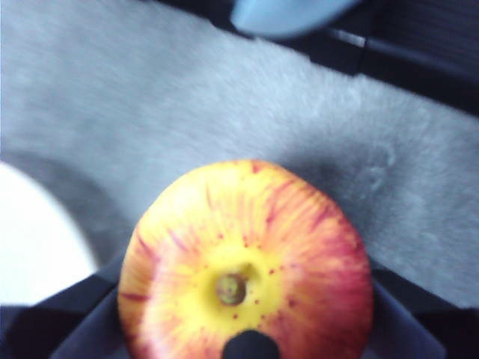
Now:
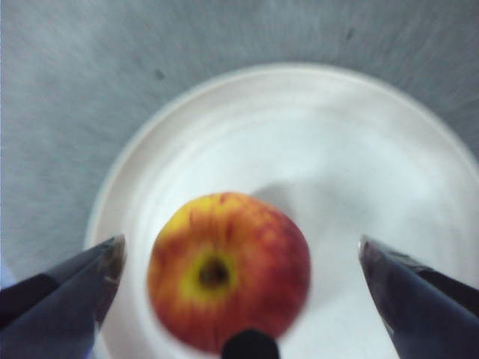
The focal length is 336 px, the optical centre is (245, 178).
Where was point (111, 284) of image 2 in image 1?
on the gripper
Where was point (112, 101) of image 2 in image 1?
out of view
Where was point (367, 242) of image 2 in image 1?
on the gripper
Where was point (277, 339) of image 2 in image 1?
out of view
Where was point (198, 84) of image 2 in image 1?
out of view
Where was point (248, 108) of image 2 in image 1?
out of view
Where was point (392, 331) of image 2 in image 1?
on the gripper
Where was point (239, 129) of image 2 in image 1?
out of view
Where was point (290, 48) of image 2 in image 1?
out of view
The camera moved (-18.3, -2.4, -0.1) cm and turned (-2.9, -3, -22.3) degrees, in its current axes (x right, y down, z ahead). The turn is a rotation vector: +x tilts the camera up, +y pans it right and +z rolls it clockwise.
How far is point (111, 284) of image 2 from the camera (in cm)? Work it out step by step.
In image 1: it moves with the camera, so can't triangulate
Estimated depth ≈ 11.6 cm
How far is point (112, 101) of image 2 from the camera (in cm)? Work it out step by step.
In image 1: out of view, so can't triangulate
Estimated depth ≈ 22.0 cm
